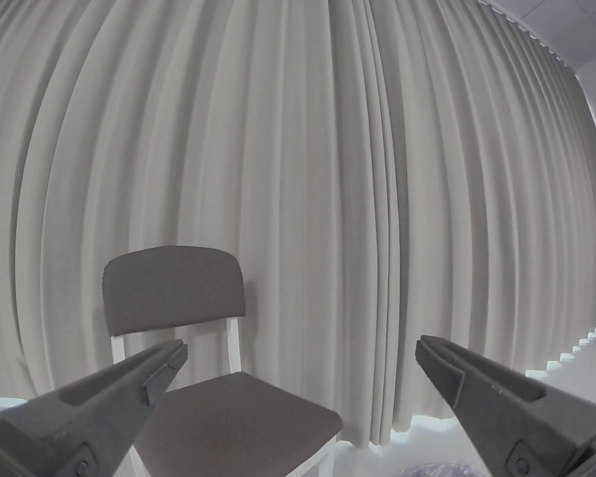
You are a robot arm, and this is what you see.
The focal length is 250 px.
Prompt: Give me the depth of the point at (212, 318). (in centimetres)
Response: 65.5

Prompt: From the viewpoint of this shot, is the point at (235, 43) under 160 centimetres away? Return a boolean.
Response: true

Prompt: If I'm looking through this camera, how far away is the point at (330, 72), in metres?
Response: 0.866

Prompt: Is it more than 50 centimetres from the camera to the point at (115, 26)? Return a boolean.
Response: true

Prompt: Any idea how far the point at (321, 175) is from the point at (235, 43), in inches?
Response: 26.8

